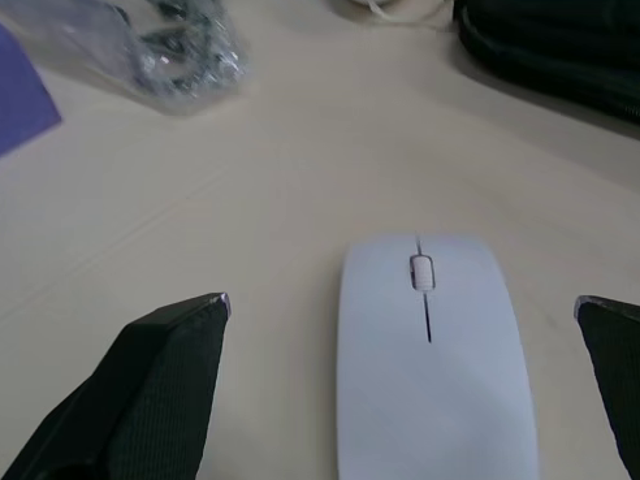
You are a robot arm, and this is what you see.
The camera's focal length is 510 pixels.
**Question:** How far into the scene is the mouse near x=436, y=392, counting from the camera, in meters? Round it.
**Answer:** 0.15 m

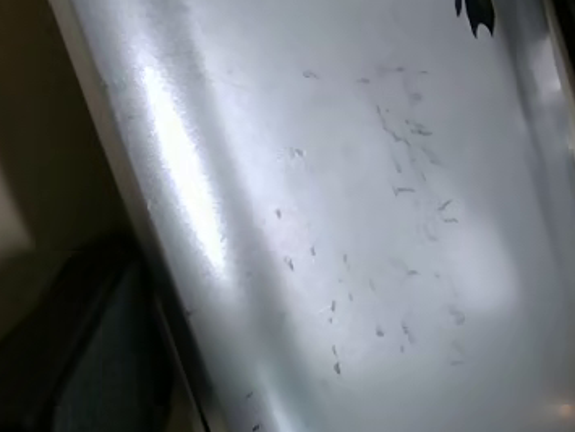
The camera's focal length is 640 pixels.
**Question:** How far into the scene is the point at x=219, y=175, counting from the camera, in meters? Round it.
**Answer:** 0.08 m

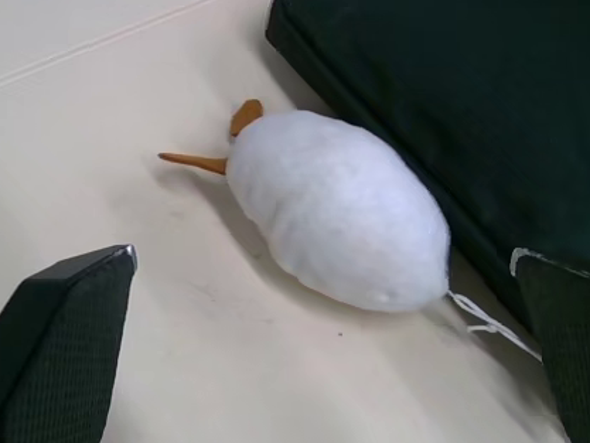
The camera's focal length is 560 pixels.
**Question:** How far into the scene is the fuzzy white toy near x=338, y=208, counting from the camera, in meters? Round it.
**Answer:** 0.19 m

